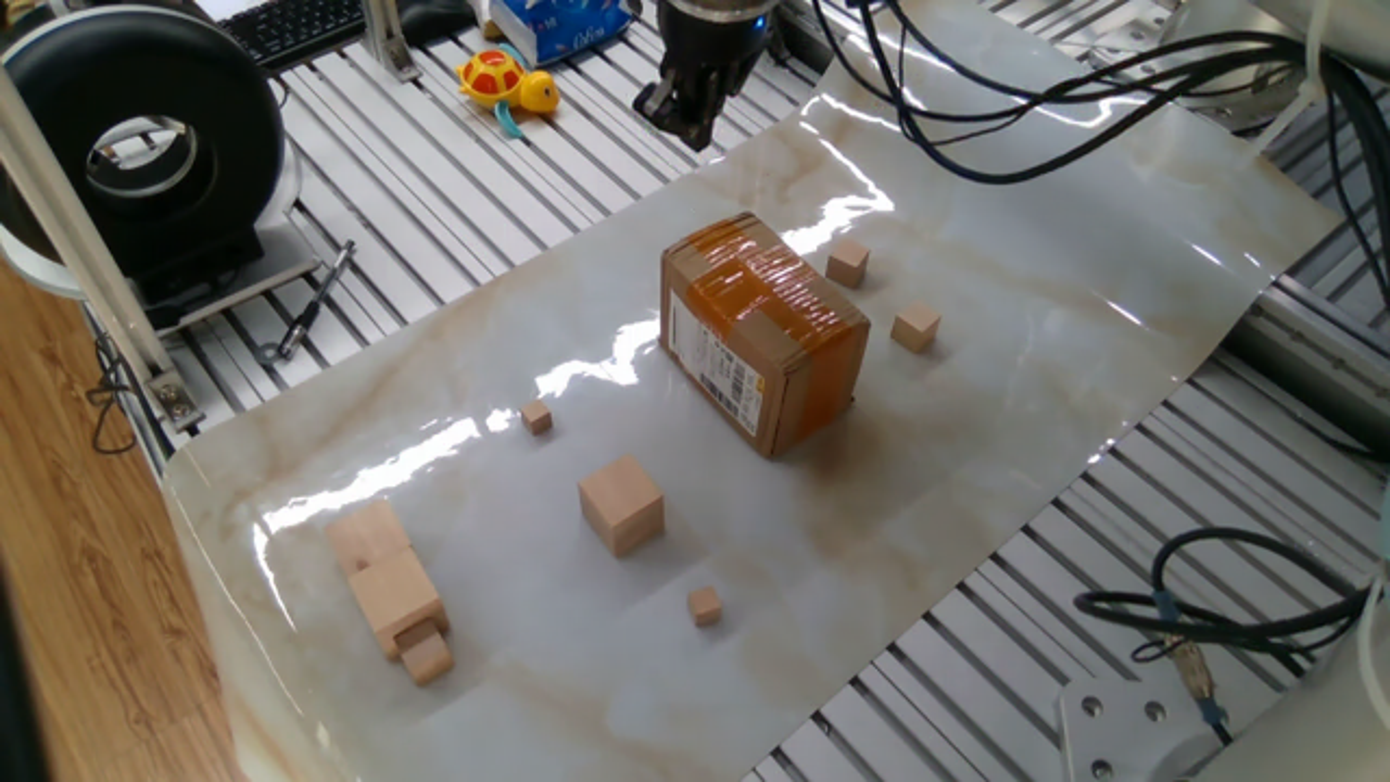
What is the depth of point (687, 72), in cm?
67.2
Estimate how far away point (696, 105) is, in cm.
72.1
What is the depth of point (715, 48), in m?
0.642
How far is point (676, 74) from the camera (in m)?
0.669
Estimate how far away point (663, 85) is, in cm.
67.9
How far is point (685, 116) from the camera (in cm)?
72.8
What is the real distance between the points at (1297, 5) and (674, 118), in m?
0.410
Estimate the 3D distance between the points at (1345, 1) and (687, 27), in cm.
37.6
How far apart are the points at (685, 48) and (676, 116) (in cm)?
6.2
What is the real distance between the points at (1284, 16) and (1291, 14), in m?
0.007
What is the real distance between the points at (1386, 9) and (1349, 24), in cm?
1.5
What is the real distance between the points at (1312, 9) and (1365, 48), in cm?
2.3
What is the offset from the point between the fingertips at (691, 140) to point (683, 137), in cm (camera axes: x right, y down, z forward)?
-0.7, 0.2, -1.5
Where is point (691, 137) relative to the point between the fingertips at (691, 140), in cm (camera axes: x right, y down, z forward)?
0.0, 0.4, -2.3
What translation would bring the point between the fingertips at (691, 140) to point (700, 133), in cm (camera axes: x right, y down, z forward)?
0.7, 0.2, -2.7
